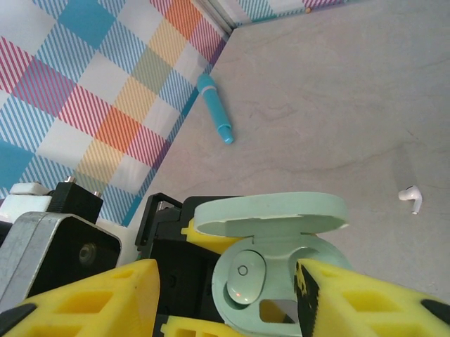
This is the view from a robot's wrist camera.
I need the width of the mint earbud. Tell me briefly.
=> Best guess: 1.6 cm.
Which has more distance from the camera: the charging case or the mint earbud? Answer in a sentence.
=> I think the mint earbud.
